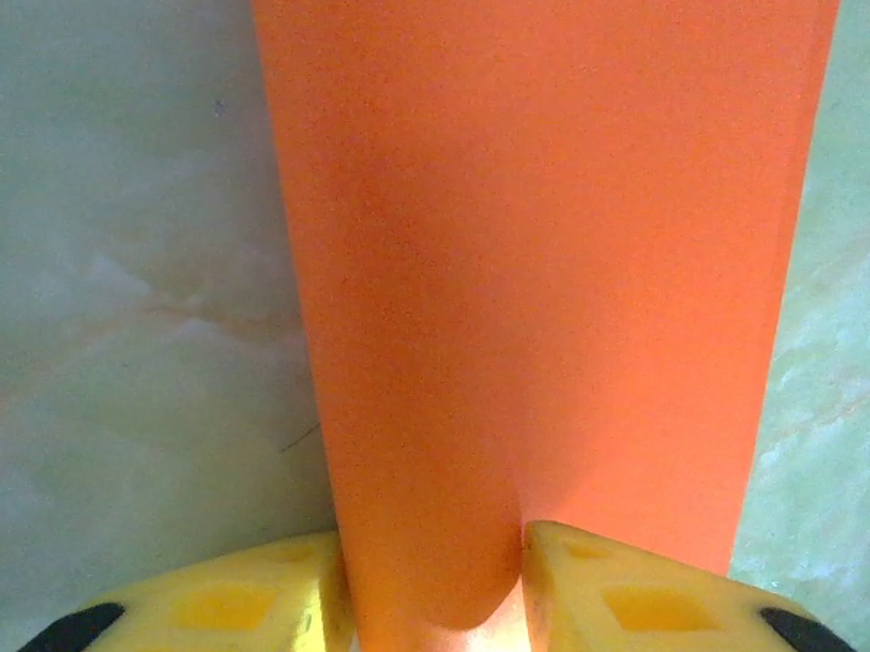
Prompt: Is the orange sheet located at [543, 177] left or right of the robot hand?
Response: Right

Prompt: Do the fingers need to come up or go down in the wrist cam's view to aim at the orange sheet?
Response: Up

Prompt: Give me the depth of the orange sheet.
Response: 7.8 cm

